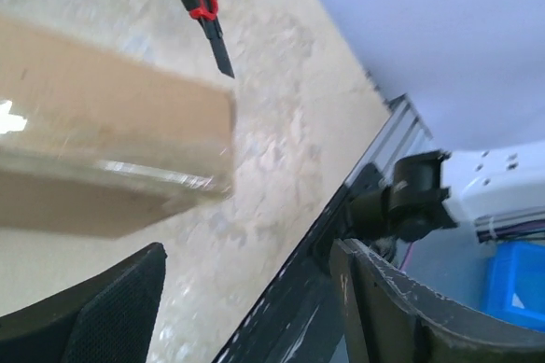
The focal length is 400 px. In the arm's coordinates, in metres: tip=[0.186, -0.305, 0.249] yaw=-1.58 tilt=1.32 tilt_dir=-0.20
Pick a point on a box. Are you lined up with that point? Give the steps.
Box: pixel (44, 136)
Going straight down, the gripper lands at: (87, 303)
Error right in the picture ≈ -0.071 m
Error up in the picture ≈ 0.042 m
Picture right, in the arm's axes = (cos(yaw), sin(yaw)) = (cos(-1.58), sin(-1.58)) = (-0.009, -1.000)
Picture up, in the arm's axes = (-sin(yaw), cos(yaw)) = (1.000, -0.009)
Move = error right × picture right + error up × picture up = -0.071 × (-0.009, -1.000) + 0.042 × (1.000, -0.009) = (0.043, 0.071) m
Goal = tip + move = (0.186, -0.305) + (0.043, 0.071) = (0.229, -0.234) m
Length of the move = √(0.043² + 0.071²) = 0.083 m
Lined up (within 0.02 m)? 0.083 ≥ 0.02, so no
